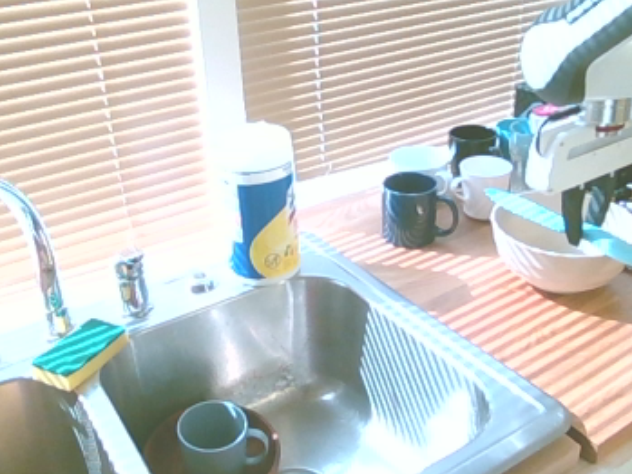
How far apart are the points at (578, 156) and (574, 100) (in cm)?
14.3
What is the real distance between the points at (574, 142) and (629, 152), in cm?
10.8
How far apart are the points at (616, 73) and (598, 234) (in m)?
0.303
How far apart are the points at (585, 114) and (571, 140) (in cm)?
3.4
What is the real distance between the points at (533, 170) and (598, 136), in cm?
9.2
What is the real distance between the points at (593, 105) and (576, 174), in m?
0.084
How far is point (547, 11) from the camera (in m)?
0.702
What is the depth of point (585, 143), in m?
0.835
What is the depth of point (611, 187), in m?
0.897
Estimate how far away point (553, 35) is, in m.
0.680
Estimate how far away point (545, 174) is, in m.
0.816
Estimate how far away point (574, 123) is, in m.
0.827
